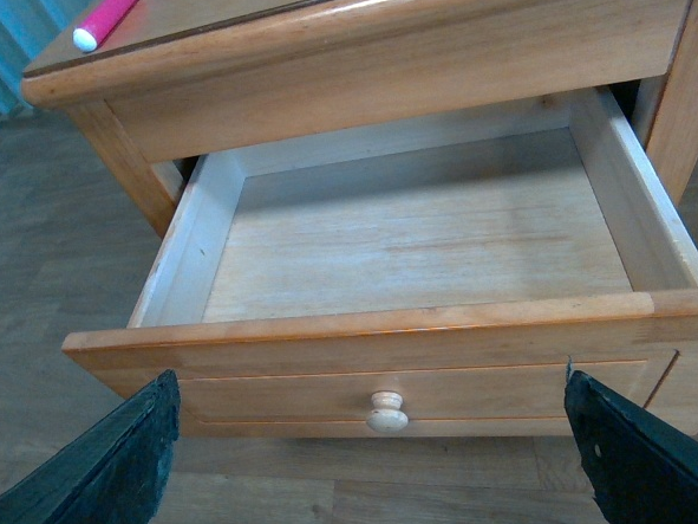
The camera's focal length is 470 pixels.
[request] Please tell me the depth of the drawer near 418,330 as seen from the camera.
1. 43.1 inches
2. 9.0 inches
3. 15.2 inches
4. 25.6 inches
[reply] 2.
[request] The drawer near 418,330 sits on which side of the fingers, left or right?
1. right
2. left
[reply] 1.
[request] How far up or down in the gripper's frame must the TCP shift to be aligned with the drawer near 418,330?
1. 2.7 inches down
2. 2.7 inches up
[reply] 1.
